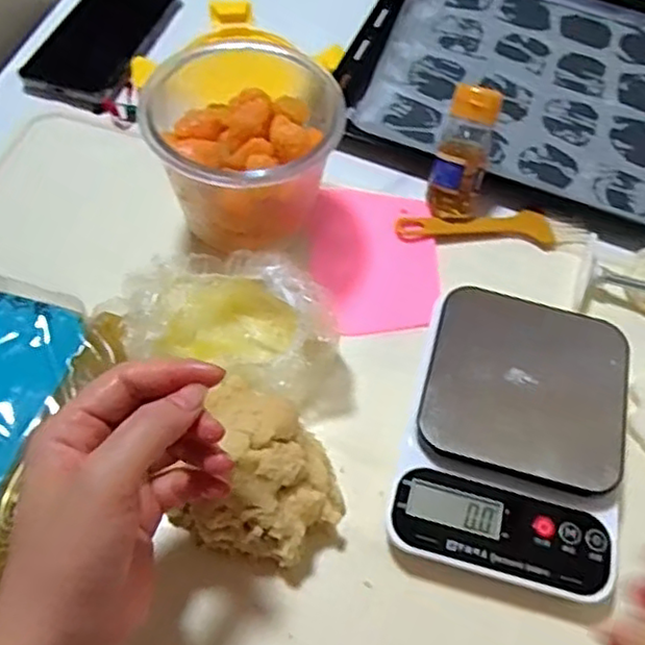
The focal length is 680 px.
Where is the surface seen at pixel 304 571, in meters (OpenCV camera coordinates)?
(-0.010, 0.141, 0.383)

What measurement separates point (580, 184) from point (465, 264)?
0.434 feet

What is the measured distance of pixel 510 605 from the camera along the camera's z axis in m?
0.368

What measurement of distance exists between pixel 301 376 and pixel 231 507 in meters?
0.096

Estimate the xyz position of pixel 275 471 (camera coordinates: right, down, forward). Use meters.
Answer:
(-0.025, 0.078, 0.359)

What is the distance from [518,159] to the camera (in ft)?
1.850

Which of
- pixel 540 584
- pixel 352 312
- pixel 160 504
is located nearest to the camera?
pixel 160 504

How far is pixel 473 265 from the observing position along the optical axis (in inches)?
19.92

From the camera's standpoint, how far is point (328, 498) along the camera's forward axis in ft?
1.262

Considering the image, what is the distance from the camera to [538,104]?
0.604 meters

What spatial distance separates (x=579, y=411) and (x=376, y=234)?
194mm

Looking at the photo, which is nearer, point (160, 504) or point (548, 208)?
point (160, 504)

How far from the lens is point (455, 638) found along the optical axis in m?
0.364

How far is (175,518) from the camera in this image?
1.291 ft

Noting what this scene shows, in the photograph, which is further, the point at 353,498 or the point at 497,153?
the point at 497,153

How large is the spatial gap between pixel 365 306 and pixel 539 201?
0.178 m

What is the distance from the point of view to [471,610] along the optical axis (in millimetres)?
370

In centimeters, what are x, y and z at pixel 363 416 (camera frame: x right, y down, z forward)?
(2.6, 6.1, 44.0)

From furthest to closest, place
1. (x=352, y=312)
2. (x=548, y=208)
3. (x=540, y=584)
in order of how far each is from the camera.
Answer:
(x=548, y=208) → (x=352, y=312) → (x=540, y=584)

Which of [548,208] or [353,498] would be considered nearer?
[353,498]

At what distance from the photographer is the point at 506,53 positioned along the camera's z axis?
25.11 inches

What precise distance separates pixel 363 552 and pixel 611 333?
0.692 ft

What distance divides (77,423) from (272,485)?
10.9 centimetres
